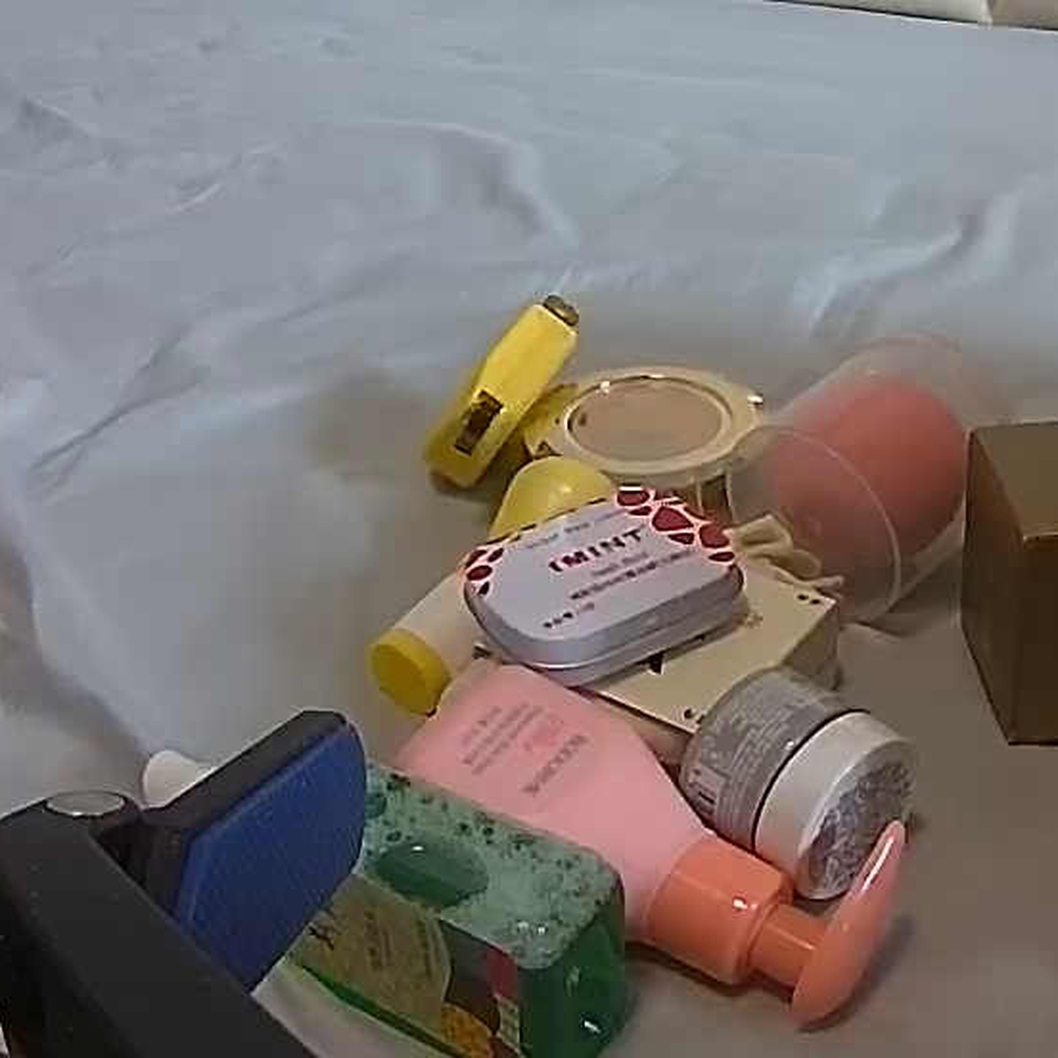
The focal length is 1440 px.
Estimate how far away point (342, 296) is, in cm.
54.8
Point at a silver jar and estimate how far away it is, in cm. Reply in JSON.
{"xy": [796, 775], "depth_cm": 26.5}
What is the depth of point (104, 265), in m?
0.58
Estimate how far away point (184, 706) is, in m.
0.32
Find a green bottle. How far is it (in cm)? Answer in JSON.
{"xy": [466, 924], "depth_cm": 22.6}
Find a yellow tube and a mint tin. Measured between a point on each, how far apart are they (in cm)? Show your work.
Yellow tube: pixel (508, 368), depth ≈ 40.6 cm
Mint tin: pixel (610, 579), depth ≈ 30.6 cm
Gap in the image plane ≈ 6.0 cm
Depth gap = 40.6 - 30.6 = 10.0 cm
Distance = sqrt(gap in the image plane^2 + depth gap^2) = sqrt(6.0^2 + 10.0^2) = 11.7 cm
